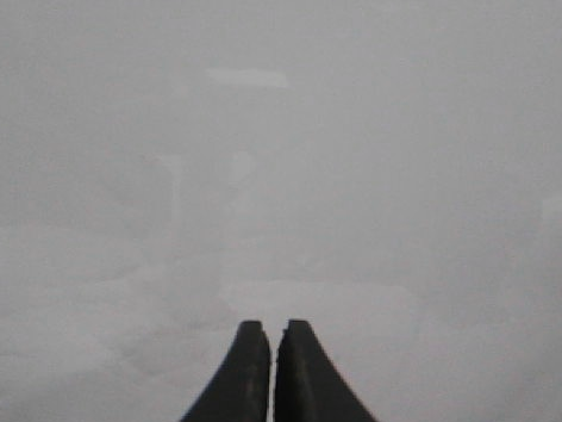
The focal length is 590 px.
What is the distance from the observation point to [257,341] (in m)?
0.102

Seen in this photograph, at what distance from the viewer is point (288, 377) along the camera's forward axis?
3.74 inches

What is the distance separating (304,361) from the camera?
0.096 m

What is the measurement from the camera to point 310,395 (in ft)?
0.281

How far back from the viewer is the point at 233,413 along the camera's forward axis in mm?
80

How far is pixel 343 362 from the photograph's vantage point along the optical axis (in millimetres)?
261

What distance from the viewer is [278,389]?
4.16 inches

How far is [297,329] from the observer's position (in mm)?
112
